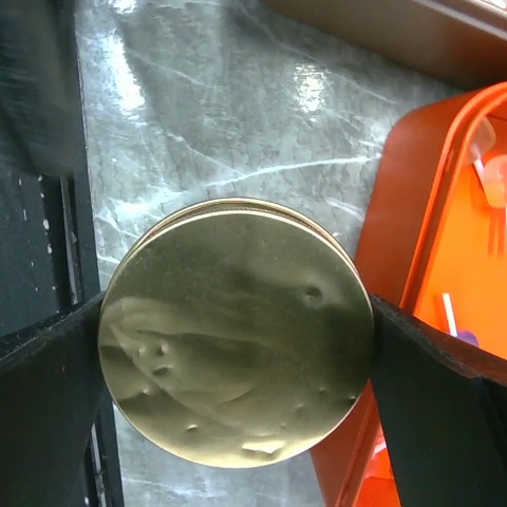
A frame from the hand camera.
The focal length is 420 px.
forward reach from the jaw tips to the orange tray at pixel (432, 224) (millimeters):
14
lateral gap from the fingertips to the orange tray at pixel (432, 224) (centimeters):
6.5 to the right
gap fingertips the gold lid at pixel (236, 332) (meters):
0.026
